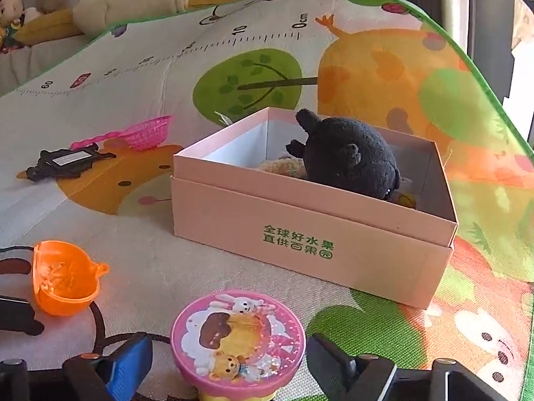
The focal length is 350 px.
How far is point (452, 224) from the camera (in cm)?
17.8
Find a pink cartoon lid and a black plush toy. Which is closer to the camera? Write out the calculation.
Pink cartoon lid: at (237, 344), depth ≈ 13.1 cm
Black plush toy: at (345, 154), depth ≈ 22.8 cm
Depths: 13.1 < 22.8
Closer: pink cartoon lid
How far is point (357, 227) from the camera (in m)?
0.205
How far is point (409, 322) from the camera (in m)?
0.206
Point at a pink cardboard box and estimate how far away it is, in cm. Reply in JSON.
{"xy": [374, 246], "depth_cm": 20.6}
